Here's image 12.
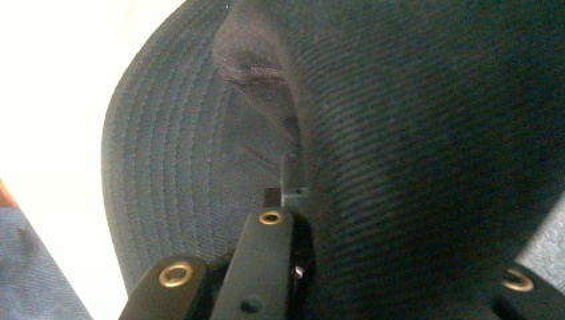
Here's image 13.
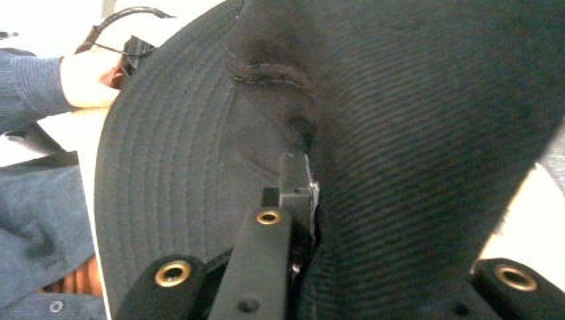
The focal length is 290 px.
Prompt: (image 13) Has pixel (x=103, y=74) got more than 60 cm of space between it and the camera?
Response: No

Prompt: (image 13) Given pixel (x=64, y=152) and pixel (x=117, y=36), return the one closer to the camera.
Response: The closer one is pixel (x=117, y=36).

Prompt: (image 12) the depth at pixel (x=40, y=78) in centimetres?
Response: Around 31.8 cm.

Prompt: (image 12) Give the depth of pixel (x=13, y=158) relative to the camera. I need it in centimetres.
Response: About 30.6 cm.

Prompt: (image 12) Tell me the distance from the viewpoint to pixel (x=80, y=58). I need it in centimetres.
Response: Looks like 32.4 cm.

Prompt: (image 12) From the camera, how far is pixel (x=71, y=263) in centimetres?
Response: 30.0 cm.

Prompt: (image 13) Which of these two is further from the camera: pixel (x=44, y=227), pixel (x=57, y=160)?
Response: Probably pixel (x=57, y=160).

